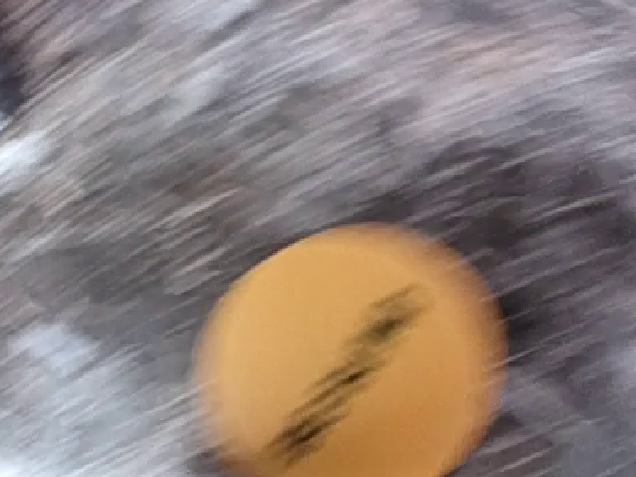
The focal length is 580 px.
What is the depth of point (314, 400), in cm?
9.8
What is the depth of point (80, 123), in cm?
11.3
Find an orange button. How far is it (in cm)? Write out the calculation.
Location: (351, 359)
Endpoints: (213, 438), (492, 299)
Size in pixels = sqrt((492 - 213)**2 + (438 - 299)**2) = 312 px
True size ~ 5.7 cm
Depth = focal length * true size / size in pixels = 580 * 5.7 / 312 = 10.6 cm
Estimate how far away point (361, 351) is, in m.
0.10
